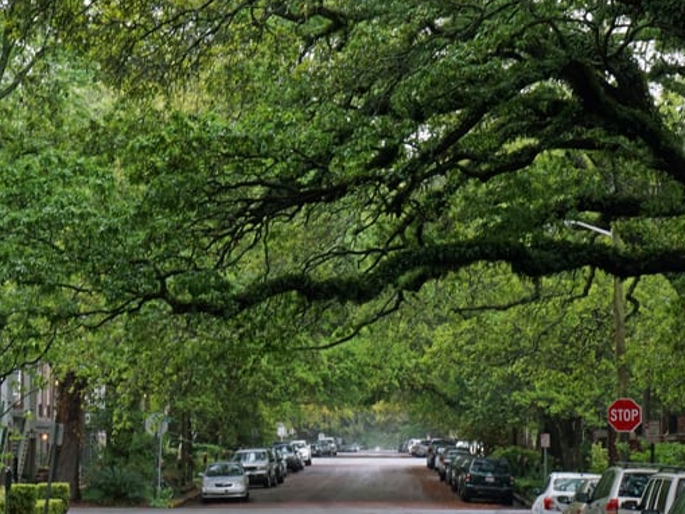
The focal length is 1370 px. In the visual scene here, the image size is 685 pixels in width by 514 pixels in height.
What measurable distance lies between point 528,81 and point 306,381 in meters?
33.4

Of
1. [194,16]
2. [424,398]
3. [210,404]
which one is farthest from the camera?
[424,398]

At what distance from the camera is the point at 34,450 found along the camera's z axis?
59.2 m

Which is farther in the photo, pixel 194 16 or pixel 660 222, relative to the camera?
pixel 660 222

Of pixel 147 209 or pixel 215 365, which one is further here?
pixel 215 365

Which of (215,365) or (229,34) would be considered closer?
(229,34)

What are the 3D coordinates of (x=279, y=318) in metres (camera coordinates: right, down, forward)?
(-1.02, 0.98, 22.04)

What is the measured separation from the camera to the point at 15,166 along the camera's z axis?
23.1 meters

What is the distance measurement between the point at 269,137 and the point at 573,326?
80.4 ft

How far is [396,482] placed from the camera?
6982cm

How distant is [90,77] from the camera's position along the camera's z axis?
25130 millimetres

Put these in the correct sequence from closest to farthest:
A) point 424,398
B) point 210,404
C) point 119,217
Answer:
point 119,217
point 210,404
point 424,398

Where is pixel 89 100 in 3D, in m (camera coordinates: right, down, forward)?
(-5.91, -3.67, 31.85)

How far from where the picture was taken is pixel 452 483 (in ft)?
203

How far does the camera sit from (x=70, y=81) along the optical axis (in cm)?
2536

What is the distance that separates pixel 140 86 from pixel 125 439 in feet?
125

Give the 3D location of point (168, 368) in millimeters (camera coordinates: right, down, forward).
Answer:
(-4013, 2569, 31623)

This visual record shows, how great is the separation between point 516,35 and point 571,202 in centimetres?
390

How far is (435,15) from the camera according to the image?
18.2m

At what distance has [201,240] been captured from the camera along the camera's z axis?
2109 cm

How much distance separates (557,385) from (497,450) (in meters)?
25.4

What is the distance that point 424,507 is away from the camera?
47856 mm

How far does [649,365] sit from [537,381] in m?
11.7
